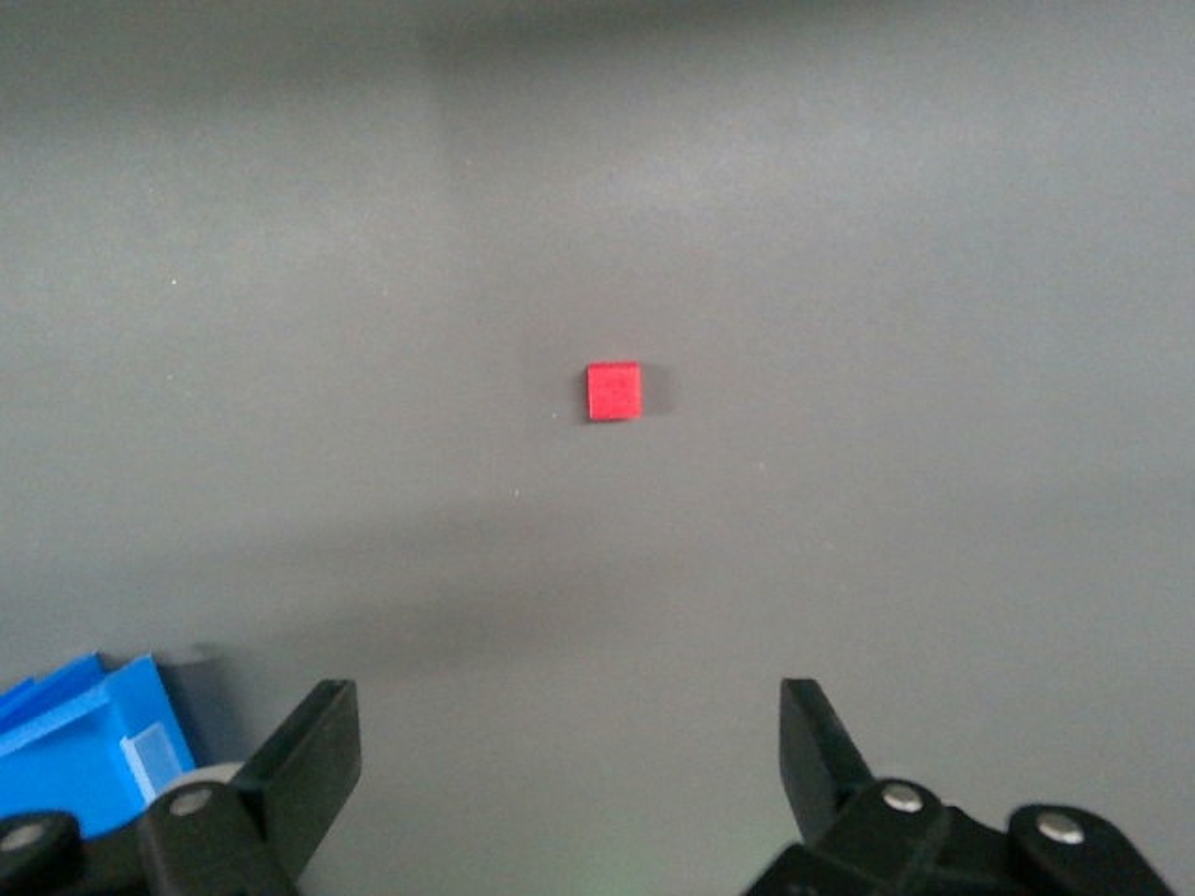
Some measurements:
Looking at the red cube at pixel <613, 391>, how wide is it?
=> 1.6 inches
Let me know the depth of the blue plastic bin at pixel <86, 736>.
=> 22.7 inches
